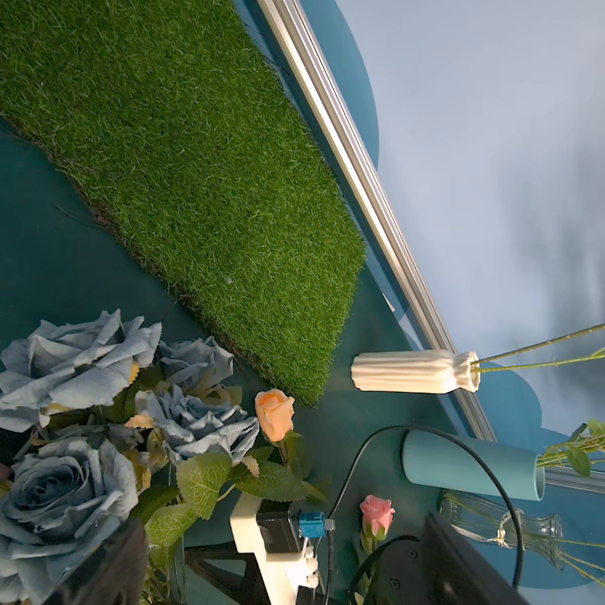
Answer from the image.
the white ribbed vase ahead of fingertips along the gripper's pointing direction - 32 cm
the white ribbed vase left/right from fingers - 20 cm right
